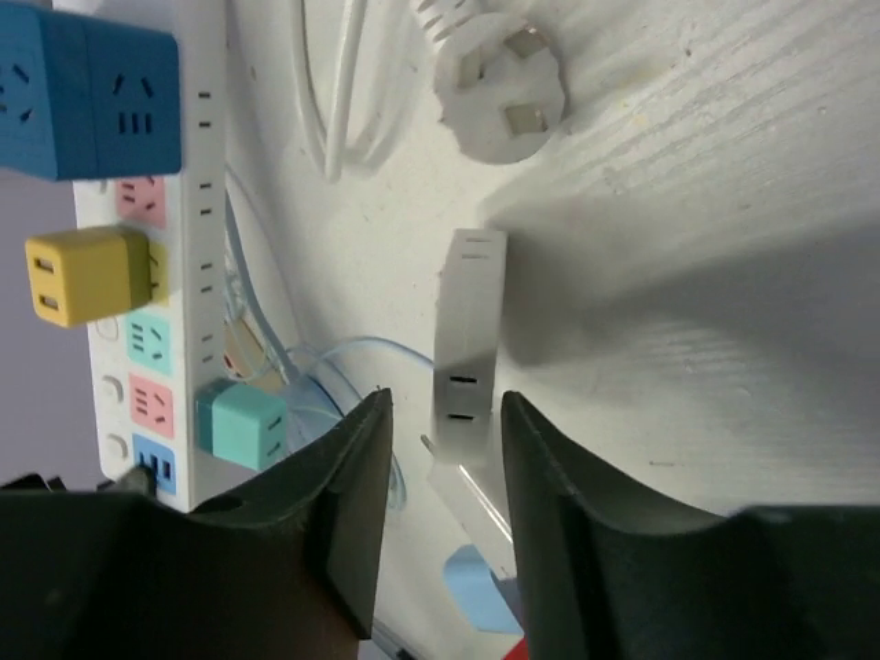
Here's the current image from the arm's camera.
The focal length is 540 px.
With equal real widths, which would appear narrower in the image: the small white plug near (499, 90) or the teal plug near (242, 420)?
the teal plug
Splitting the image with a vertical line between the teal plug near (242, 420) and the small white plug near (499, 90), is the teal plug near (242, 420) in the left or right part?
left
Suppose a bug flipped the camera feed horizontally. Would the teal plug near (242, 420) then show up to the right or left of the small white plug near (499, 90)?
right
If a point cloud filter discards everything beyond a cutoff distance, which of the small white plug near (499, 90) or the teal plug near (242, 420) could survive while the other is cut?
the small white plug
